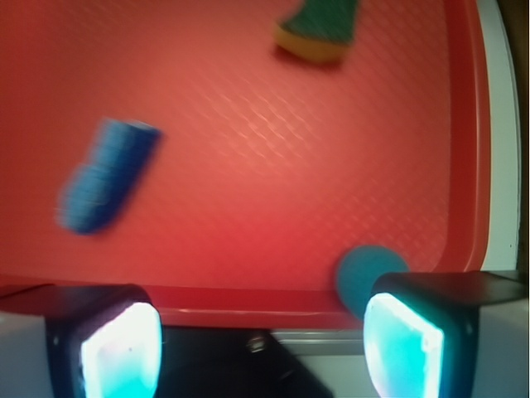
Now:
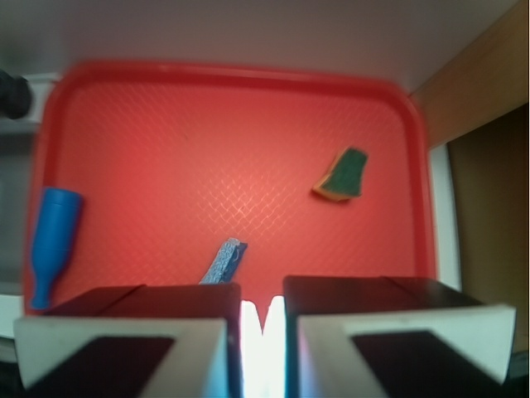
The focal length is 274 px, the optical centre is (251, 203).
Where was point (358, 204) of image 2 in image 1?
[355, 67]
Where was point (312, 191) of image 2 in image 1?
[276, 46]
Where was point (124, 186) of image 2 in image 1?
out of view
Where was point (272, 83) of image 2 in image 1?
out of view
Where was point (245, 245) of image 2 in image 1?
[157, 130]
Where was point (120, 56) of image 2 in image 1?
out of view
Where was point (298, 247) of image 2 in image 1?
[249, 137]
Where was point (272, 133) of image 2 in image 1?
out of view
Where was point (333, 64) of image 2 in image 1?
out of view
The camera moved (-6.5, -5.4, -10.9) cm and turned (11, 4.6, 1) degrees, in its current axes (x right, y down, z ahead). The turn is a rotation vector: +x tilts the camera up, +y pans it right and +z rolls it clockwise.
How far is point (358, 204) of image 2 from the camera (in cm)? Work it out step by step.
Match in image 1: (355, 67)
Lens distortion: small
Corrected for the turn = (355, 67) rotated by (-11, -4.6, -1) degrees = (322, 129)
Disparity in y = 129 - 204 = -75 px
Pixels from centre = 129 - 203 = -74 px
Depth = (focal length * move down - pixels from centre * move ahead) / disparity = (274 * (-5.4) - (-74) * (-10.9)) / (-75) = (-1479.6 - 806.6) / (-75) = -2286.2 / (-75) = 30.5 cm
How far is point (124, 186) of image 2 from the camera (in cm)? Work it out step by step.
Match in image 1: out of view, so can't triangulate
Estimated depth ≈ 27.8 cm
